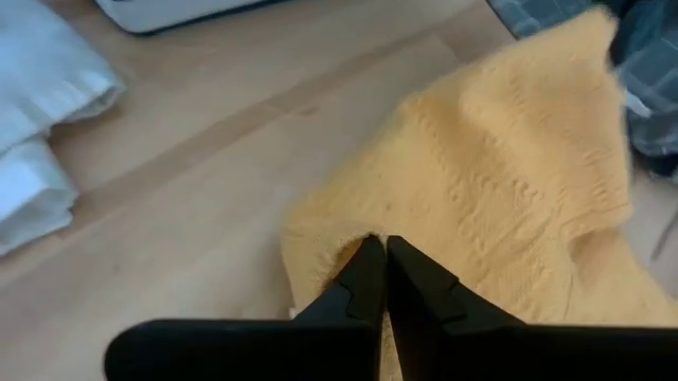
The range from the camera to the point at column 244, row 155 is 0.205 m.
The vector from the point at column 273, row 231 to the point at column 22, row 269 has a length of 0.113 m.
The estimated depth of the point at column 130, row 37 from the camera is 0.205 m.
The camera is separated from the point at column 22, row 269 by 0.151 m.
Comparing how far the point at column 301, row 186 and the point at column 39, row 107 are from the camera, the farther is the point at column 301, row 186.
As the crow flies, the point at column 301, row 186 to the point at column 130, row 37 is 0.137 m.
